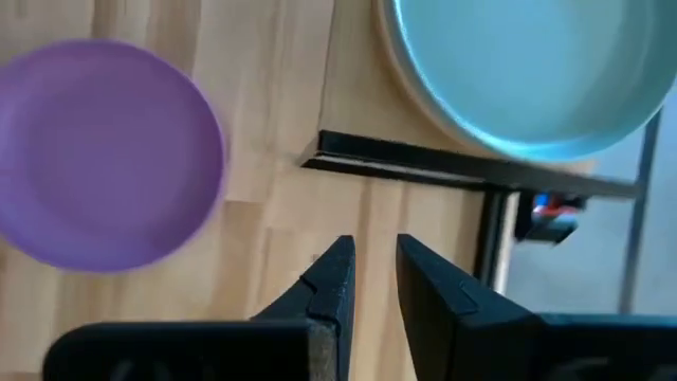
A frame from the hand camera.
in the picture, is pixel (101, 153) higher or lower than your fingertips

higher

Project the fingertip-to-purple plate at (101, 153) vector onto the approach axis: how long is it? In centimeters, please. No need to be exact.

20

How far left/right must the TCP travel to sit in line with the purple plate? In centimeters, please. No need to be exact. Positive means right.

-23

